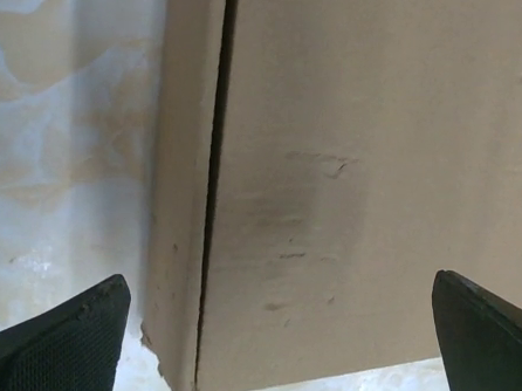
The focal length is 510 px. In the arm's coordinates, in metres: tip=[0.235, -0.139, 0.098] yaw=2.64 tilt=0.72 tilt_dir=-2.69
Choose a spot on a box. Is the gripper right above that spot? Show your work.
Box: pixel (425, 86)
Going straight down, the gripper lands at: (249, 255)
Offset right in the image ~ 0.067 m
Offset up in the image ~ 0.054 m
Image right, in the arm's axes = (cos(yaw), sin(yaw)) = (cos(2.64), sin(2.64)) = (-0.877, 0.481)
Image up, in the arm's axes = (-sin(yaw), cos(yaw)) = (-0.481, -0.877)
Move = offset right * image right + offset up * image up = 0.067 * (-0.877, 0.481) + 0.054 * (-0.481, -0.877) = (-0.085, -0.015) m
Goal = tip + move = (0.235, -0.139) + (-0.085, -0.015) = (0.150, -0.154) m
Distance to move = sqrt((-0.085)**2 + (-0.015)**2) = 0.086 m
Lined up (within 0.02 m)? 0.086 >= 0.02, so no
